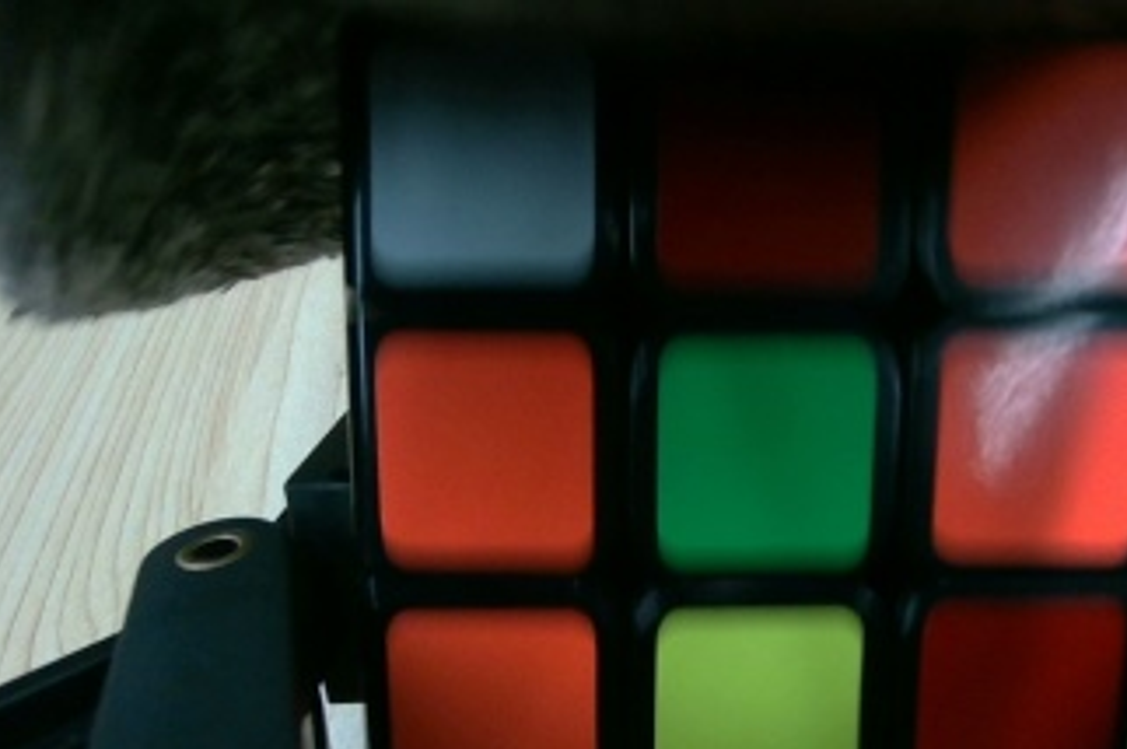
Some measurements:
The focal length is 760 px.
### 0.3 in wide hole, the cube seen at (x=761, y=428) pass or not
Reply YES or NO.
NO

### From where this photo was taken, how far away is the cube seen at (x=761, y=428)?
approx. 6.4 cm

